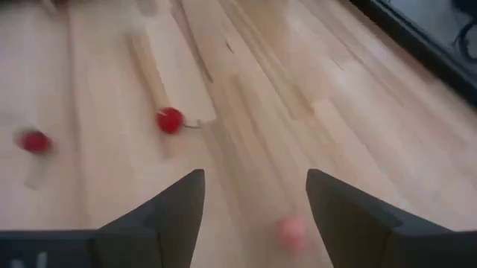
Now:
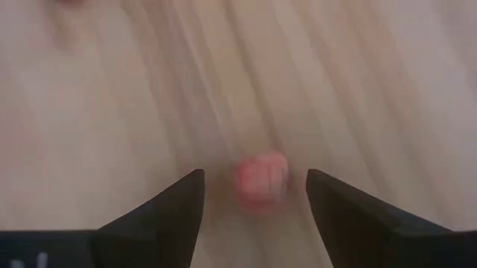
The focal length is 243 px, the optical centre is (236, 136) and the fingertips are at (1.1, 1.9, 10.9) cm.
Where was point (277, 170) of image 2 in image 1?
[300, 227]
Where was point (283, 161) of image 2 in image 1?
[302, 222]
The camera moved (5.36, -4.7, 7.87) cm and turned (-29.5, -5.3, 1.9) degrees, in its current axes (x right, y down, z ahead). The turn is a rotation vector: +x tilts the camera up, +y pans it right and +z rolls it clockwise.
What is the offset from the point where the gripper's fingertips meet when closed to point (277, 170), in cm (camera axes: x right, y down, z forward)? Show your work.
In image 1: (300, 227)
Lens distortion: small
With the camera's turn undone = (300, 227) rotated by (29.5, 5.3, -1.9) degrees = (322, 96)
Disparity in y = 96 - 170 = -74 px
Pixels from centre = 96 - 136 = -40 px
Depth = (focal length * move down - pixels from centre * move ahead) / disparity = (243 * (-4.7) - (-40) * 7.87) / (-74) = (-1142.1 - (-314.8)) / (-74) = -827.3 / (-74) = 11.2 cm
Right of the camera = (x - centre x) * depth / focal length = (277 - 236) * 11.2 / 243 = 1.9 cm
Down from the camera = (y - centre y) * depth / focal length = (170 - 136) * 11.2 / 243 = 1.6 cm
Offset = (right, down, depth) - fingertips = (1.9, 1.6, 11.2) - (1.1, 1.9, 10.9) = (0.8, -0.3, 0.3) cm
Would closing now pinch that exact spot? yes
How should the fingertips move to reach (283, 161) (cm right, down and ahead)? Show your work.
In image 1: (302, 222)
Lens distortion: small
With the camera's turn undone = (302, 222) rotated by (29.5, 5.3, -1.9) degrees = (325, 91)
Disparity in y = 91 - 161 = -70 px
Pixels from centre = 91 - 136 = -45 px
Depth = (focal length * move down - pixels from centre * move ahead) / disparity = (243 * (-4.7) - (-45) * 7.87) / (-70) = (-1142.1 - (-354.15)) / (-70) = -787.95 / (-70) = 11.3 cm
Right of the camera = (x - centre x) * depth / focal length = (283 - 236) * 11.3 / 243 = 2.2 cm
Down from the camera = (y - centre y) * depth / focal length = (161 - 136) * 11.3 / 243 = 1.2 cm
Offset = (right, down, depth) - fingertips = (2.2, 1.2, 11.3) - (1.1, 1.9, 10.9) = (1.1, -0.7, 0.4) cm
Would closing now pinch that exact spot? maybe
